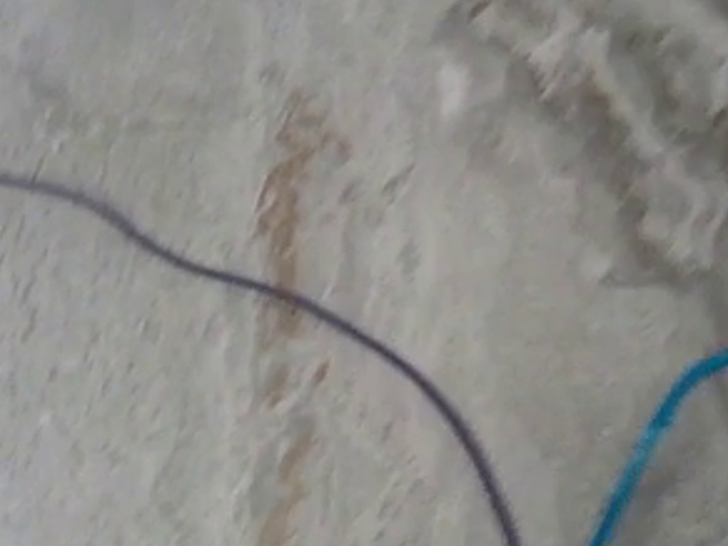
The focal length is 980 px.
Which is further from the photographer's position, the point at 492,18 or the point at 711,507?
the point at 492,18

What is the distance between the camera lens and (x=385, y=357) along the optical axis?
0.203 metres

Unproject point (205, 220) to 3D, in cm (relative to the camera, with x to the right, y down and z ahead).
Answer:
(-3.7, -1.2, 23.3)

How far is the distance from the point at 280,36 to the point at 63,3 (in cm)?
7.1

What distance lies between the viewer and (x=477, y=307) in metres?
0.206

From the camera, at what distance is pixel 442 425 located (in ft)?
0.632

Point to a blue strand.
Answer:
[684, 385]

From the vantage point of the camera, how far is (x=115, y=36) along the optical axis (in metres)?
0.275

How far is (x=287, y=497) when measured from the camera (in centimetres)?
19.1

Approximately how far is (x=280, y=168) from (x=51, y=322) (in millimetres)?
63

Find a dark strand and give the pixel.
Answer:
[128, 225]

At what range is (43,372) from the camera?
21.8cm

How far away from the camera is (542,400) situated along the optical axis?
19.1 centimetres

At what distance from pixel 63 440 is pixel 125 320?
30 mm

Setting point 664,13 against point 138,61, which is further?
point 138,61

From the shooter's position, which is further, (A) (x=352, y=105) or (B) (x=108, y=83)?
(B) (x=108, y=83)

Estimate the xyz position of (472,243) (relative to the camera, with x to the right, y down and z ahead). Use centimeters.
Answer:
(2.4, -0.7, 21.5)

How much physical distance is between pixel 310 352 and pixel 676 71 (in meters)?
0.111

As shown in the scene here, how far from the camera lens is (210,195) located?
23.7cm
